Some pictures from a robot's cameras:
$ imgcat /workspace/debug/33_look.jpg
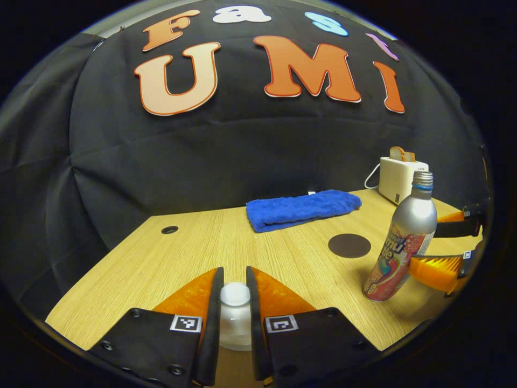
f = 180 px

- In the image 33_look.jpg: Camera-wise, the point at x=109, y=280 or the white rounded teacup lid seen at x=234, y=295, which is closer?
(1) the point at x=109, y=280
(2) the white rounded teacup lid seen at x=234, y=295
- 2
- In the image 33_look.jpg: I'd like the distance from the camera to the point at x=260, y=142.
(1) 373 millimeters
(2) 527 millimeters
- 2
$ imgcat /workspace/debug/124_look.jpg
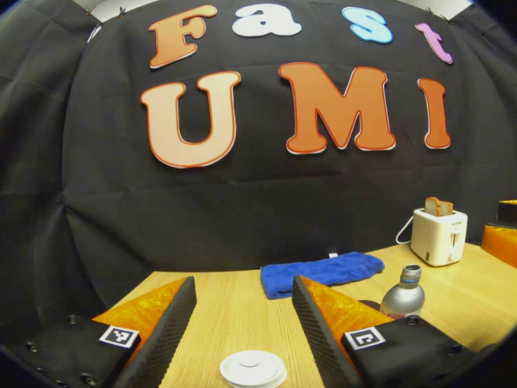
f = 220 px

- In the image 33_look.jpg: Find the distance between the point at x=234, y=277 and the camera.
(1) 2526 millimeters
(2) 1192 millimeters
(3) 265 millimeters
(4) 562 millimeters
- 3
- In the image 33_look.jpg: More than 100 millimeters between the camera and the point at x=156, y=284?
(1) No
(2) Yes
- 2
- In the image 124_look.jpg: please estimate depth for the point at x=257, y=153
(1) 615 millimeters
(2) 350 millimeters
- 1
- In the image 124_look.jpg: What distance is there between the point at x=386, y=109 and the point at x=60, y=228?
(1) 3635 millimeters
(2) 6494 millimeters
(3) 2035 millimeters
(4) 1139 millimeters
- 4
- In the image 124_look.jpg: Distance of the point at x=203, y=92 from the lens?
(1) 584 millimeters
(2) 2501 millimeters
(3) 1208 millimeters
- 1
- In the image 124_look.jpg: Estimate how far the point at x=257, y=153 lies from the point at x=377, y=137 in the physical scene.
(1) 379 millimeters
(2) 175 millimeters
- 1
